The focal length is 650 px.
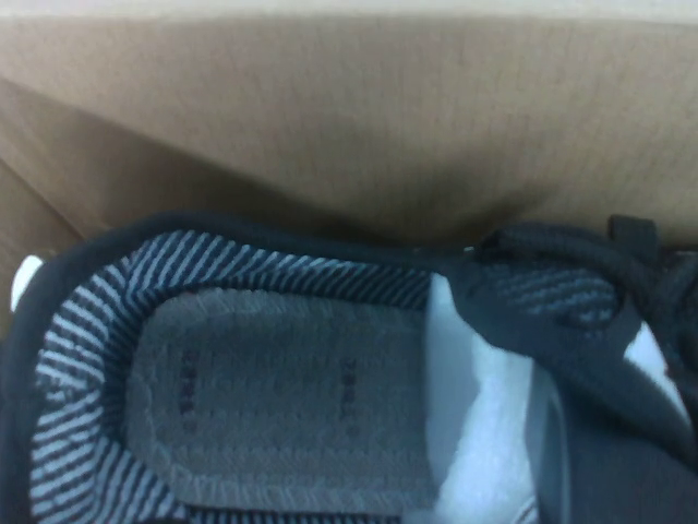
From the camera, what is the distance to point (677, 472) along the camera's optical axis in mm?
78

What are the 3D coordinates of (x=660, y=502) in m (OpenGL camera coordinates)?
(0.034, -0.025, -0.071)

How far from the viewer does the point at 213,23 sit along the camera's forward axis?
5.67 inches

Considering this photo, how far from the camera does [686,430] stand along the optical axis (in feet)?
0.306

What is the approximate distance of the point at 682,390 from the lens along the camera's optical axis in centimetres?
9.8

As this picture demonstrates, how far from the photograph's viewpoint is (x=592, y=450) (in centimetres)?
8.3

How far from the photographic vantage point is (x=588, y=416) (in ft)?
0.298

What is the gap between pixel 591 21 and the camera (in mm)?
129

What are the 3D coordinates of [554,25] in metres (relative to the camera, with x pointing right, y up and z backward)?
(0.042, 0.048, -0.130)

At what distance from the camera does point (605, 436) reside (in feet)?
0.280

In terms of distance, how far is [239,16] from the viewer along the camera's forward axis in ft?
0.464

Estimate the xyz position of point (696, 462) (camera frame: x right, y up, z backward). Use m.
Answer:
(0.049, -0.027, -0.092)
